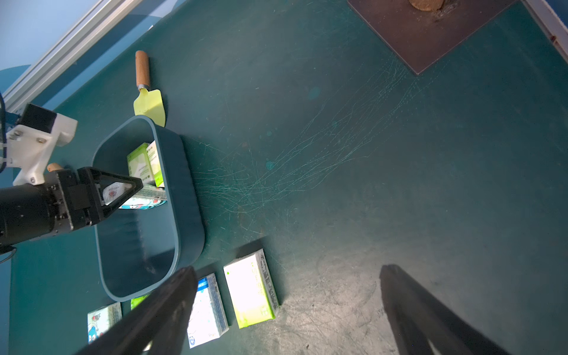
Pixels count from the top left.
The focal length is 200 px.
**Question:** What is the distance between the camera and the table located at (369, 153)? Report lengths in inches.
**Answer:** 10.0

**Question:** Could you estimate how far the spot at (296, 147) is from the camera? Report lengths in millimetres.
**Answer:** 288

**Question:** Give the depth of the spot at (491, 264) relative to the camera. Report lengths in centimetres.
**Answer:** 19.9

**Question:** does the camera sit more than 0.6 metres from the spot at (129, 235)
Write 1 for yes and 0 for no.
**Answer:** 0

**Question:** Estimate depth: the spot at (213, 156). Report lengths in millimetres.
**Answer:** 339

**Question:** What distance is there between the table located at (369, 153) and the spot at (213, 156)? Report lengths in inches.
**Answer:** 9.6

